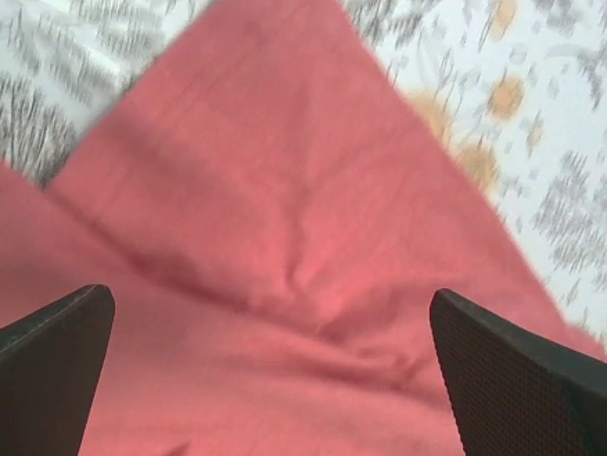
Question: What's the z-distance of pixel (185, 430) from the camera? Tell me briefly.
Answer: 8.7 inches.

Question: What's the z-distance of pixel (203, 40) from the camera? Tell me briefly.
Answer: 7.4 inches.

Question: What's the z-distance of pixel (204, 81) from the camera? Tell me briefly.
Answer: 7.6 inches.

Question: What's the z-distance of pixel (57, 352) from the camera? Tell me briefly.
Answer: 4.4 inches.

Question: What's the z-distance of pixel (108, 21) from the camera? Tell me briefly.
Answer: 6.8 inches.

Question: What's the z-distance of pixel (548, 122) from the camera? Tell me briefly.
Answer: 10.9 inches.

